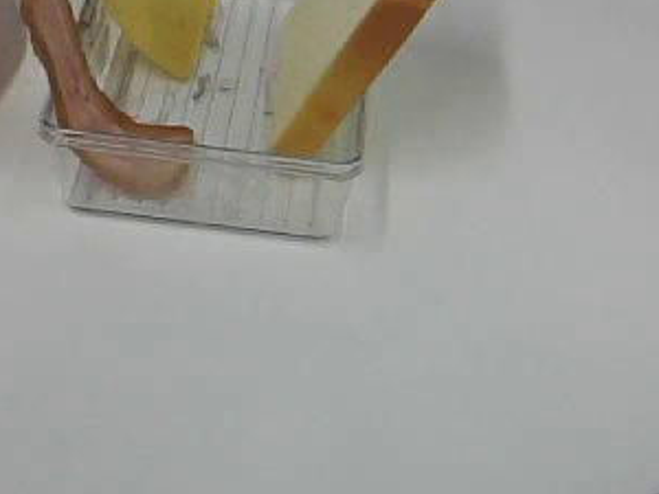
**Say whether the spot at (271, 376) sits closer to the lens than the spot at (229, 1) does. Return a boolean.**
true

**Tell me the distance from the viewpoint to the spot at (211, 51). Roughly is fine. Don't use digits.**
fifty-five centimetres

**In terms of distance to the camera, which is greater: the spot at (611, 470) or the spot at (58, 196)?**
the spot at (58, 196)

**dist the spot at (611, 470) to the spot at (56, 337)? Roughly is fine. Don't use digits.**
twenty-two centimetres

